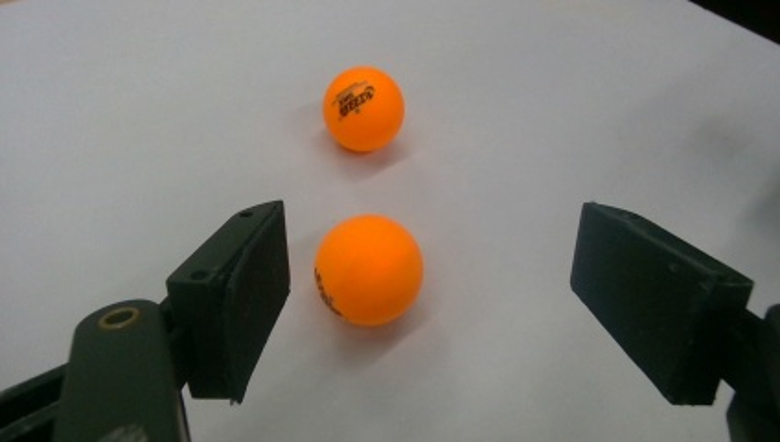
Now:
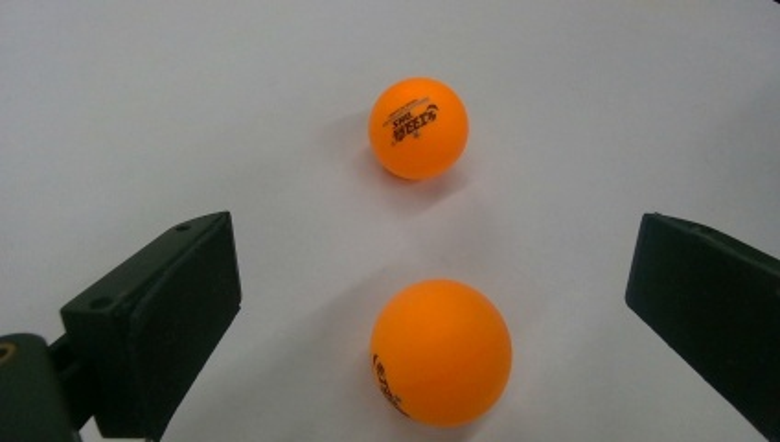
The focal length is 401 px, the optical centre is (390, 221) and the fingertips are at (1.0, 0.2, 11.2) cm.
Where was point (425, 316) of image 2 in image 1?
[353, 237]
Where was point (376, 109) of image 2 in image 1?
[327, 93]
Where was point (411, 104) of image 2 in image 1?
[353, 86]
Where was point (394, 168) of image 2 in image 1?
[343, 141]
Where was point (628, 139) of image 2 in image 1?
[552, 120]
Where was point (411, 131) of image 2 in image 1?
[353, 108]
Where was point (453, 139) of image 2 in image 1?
[390, 115]
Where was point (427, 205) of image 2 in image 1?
[373, 172]
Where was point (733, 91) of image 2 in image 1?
[648, 80]
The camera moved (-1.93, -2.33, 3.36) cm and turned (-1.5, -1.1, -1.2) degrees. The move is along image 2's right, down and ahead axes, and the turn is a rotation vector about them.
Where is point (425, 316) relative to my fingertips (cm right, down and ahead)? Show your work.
Match in image 1: (353, 237)
Lens distortion: small
Without the rotation = (353, 237) rotated by (1.5, 1.1, 1.2) degrees = (361, 226)
Shift in y = 226 - 316 = -90 px
Pixels from centre = 226 - 221 = 5 px
Depth = (focal length * move down - pixels from centre * move ahead) / shift = (401 * (-2.33) - 5 * 3.36) / (-90) = (-934.33 - 16.8) / (-90) = -951.13 / (-90) = 10.6 cm
Right of the camera = (x - centre x) * depth / focal length = (425 - 390) * 10.6 / 401 = 0.9 cm
Down from the camera = (y - centre y) * depth / focal length = (316 - 221) * 10.6 / 401 = 2.5 cm
From the fingertips = (right, down, depth) - fingertips = (0.9, 2.5, 10.6) - (1.0, 0.2, 11.2) = (-0.1, 2.3, -0.6) cm
If I closed now, would that point be between the fingertips? no
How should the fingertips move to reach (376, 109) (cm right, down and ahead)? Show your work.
Match in image 1: (327, 93)
Lens distortion: small
Without the rotation = (327, 93) rotated by (1.5, 1.1, 1.2) degrees = (337, 80)
Shift in x = 337 - 376 = -39 px
Pixels from centre = 337 - 390 = -53 px
Depth = (focal length * move right - pixels from centre * move ahead) / shift = (401 * (-1.93) - (-53) * 3.36) / (-39) = (-773.93 - (-178.08)) / (-39) = -595.85 / (-39) = 15.3 cm
Right of the camera = (x - centre x) * depth / focal length = (376 - 390) * 15.3 / 401 = -0.5 cm
Down from the camera = (y - centre y) * depth / focal length = (109 - 221) * 15.3 / 401 = -4.3 cm
From the fingertips = (right, down, depth) - fingertips = (-0.5, -4.3, 15.3) - (1.0, 0.2, 11.2) = (-1.5, -4.5, 4.1) cm
If I closed now, would that point be between the fingertips? no
